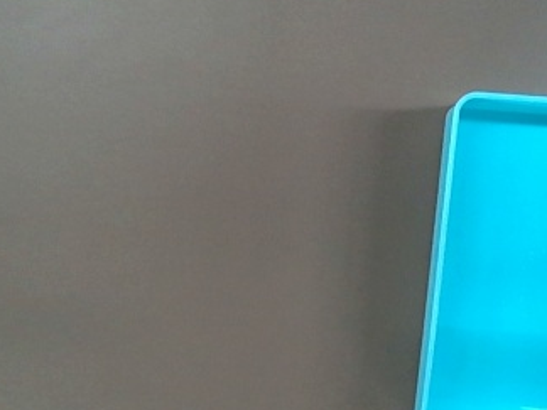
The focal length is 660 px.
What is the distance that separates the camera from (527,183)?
0.533m

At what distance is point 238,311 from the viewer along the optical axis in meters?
0.581

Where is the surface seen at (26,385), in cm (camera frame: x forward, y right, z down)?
(61.6, -22.8, 16.8)

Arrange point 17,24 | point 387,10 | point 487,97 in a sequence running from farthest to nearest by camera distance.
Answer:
point 17,24 > point 387,10 > point 487,97

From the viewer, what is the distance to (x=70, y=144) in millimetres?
574

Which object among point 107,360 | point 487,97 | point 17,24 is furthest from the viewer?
point 107,360

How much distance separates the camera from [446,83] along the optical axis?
529 millimetres

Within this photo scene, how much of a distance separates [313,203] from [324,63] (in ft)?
0.380

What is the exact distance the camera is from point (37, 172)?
1.908 ft

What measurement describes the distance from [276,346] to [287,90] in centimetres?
22.4

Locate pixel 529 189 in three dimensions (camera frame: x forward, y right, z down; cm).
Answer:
(53.4, 21.5, -1.3)

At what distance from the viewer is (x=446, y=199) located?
448mm

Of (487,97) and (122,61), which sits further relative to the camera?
(122,61)

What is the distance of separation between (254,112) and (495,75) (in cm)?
20.0

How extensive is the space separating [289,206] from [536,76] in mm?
229

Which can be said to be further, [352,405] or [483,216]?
[352,405]

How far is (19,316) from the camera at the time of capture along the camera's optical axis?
606 mm

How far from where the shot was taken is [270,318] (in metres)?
0.578

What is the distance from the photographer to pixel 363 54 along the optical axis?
53.4 centimetres

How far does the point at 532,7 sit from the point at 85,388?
20.11 inches

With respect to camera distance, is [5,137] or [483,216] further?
[5,137]

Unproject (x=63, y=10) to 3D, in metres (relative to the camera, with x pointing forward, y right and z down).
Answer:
(0.557, -0.169, -0.157)

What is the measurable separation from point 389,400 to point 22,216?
363 millimetres
